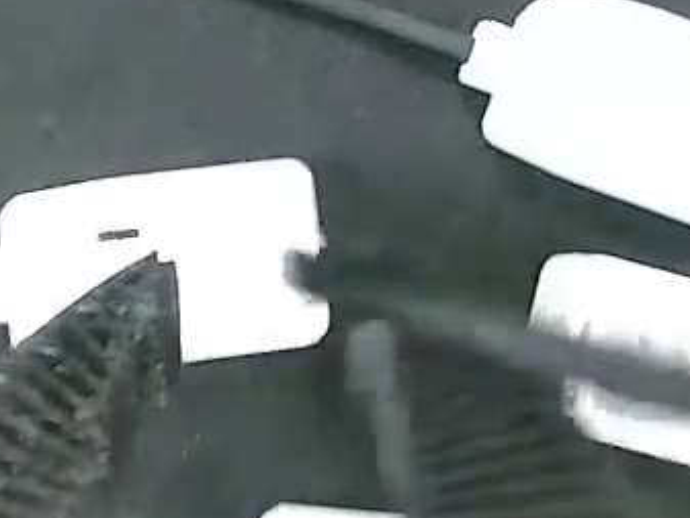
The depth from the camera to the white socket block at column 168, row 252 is 13.5 cm.
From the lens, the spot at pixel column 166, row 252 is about 13.5 cm away.
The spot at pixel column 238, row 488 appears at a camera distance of 16.3 cm.
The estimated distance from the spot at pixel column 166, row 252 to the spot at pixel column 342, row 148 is 4.3 cm.
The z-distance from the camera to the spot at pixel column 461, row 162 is 16.9 cm.
